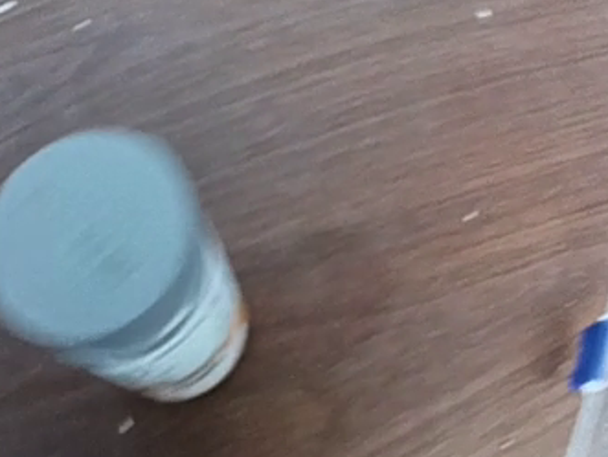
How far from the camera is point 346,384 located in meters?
0.225

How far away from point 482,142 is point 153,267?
0.588ft

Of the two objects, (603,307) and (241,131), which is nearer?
(603,307)

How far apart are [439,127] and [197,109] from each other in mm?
107

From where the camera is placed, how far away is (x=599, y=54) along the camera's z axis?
283 millimetres

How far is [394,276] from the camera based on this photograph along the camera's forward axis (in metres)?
0.240

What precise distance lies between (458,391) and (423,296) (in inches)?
1.55

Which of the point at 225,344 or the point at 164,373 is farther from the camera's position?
the point at 225,344

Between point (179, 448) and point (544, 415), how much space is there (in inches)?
5.55

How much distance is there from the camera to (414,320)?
0.234m

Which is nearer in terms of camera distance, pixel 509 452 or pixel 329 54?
pixel 509 452

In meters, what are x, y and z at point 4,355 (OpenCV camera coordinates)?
(-0.124, 0.049, 0.231)

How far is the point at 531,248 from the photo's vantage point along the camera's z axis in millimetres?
244

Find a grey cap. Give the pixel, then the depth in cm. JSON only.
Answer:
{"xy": [112, 263], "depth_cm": 13.0}

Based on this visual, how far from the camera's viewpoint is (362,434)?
21.7 cm

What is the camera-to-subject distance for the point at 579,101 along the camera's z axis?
0.272 meters

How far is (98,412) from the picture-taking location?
222mm

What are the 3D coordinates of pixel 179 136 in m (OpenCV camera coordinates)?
(-0.054, -0.041, 0.266)
